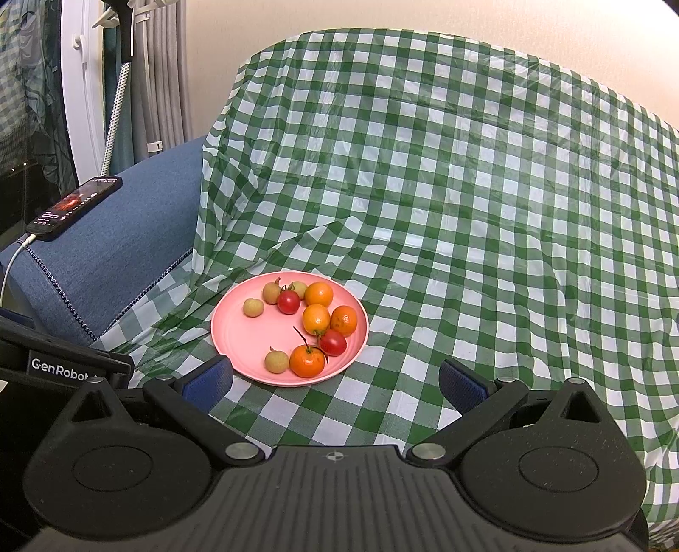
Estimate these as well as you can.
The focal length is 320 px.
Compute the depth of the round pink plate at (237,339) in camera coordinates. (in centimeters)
34.0cm
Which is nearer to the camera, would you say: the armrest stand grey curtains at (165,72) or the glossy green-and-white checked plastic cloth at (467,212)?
the glossy green-and-white checked plastic cloth
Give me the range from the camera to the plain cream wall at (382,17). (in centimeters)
55.2cm
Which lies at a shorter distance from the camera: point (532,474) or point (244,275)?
point (532,474)
